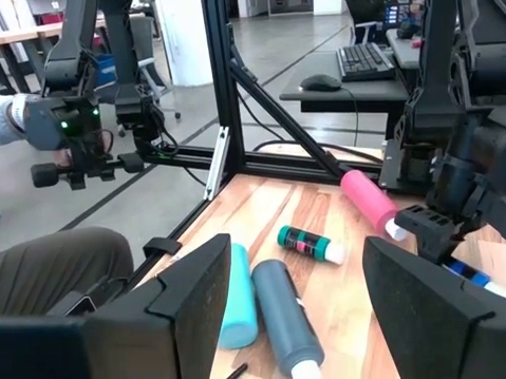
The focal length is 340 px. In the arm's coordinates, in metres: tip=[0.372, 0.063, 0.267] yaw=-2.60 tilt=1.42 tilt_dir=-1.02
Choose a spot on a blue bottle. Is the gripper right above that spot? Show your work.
Blue bottle: at (238, 336)
Going straight down, the gripper lands: below the picture
Error right in the picture ≈ -0.059 m
Error up in the picture ≈ 0.163 m
Picture right, in the arm's axes = (cos(yaw), sin(yaw)) = (cos(-2.60), sin(-2.60)) = (-0.857, -0.516)
Picture up, in the arm's axes = (-sin(yaw), cos(yaw)) = (0.516, -0.857)
Move = error right · picture right + error up · picture up = -0.059 · (-0.857, -0.516) + 0.163 · (0.516, -0.857) = (0.135, -0.109) m
New position = tip + move = (0.372, 0.063) + (0.135, -0.109) = (0.507, -0.046) m
Length of the move = √(0.135² + (-0.109)²) = 0.174 m
Lined up (within 0.02 m)? 0.174 ≥ 0.02, so no
